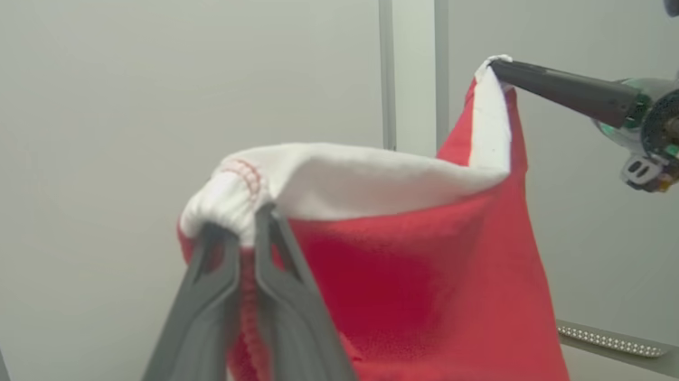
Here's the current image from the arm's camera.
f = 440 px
Operator: How far into the scene is pixel (x=6, y=14), counting from the camera? Tell me briefly.
Robot: 408 millimeters from the camera.
Operator: In this picture, how far from the camera is pixel (x=128, y=338)? Tell me briefly.
Robot: 608 millimeters or so.
Operator: What is the distance between the camera and pixel (x=78, y=206)? Tell me briefly.
Robot: The camera is 502 millimeters from pixel (x=78, y=206).
Operator: Estimate, in the real 3D scene, the distance from pixel (x=6, y=14) to pixel (x=71, y=48). Tell me briefly.
Robot: 75 millimeters or so.
Operator: Compare pixel (x=85, y=282) with pixel (x=554, y=41): which one is closer to the camera? Tell me briefly.
Robot: Pixel (x=85, y=282), it seems.
Operator: Estimate the distance from the camera to pixel (x=115, y=13). Tell me briefly.
Robot: About 500 millimeters from the camera.
